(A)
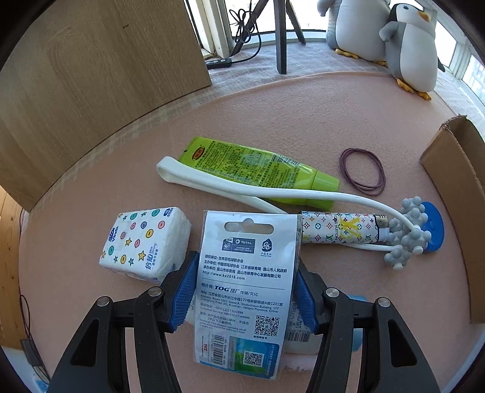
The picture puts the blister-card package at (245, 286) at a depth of 96mm.
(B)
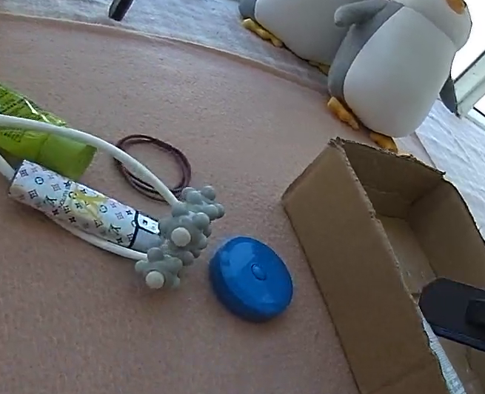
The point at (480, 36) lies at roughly 863mm from the camera.
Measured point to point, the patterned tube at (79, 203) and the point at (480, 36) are 964mm apart.
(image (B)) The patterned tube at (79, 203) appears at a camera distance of 213mm.
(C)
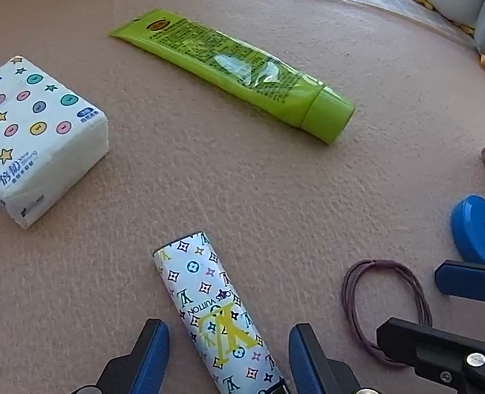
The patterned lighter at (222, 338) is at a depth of 112mm.
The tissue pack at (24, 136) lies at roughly 114mm from the camera.
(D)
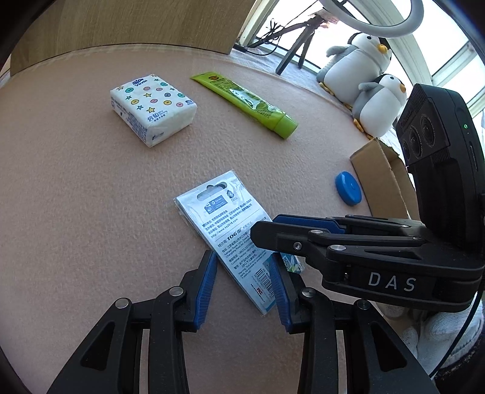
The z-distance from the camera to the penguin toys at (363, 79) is 343mm.
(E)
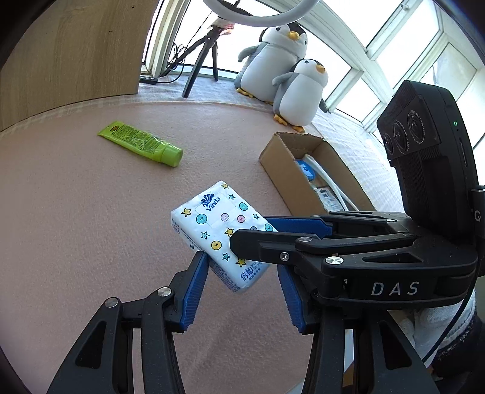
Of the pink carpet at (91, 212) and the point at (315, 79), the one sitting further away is the point at (315, 79).
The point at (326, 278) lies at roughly 58mm from the camera.
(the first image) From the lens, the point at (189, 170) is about 150mm away.
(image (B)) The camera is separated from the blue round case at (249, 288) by 237mm.
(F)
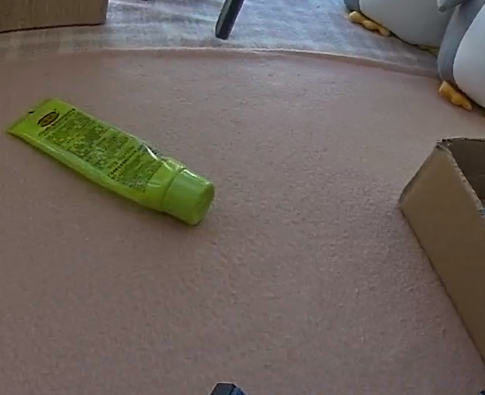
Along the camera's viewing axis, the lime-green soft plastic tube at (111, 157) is 279mm out.
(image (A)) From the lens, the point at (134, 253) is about 113mm away.
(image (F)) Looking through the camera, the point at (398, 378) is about 234mm away.
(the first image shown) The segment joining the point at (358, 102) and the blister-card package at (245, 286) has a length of 247mm.
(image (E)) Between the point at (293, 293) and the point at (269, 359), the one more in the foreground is the point at (293, 293).
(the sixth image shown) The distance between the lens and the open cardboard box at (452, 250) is 274mm.
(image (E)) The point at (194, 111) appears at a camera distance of 335mm.
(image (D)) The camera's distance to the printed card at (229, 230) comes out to 133mm.
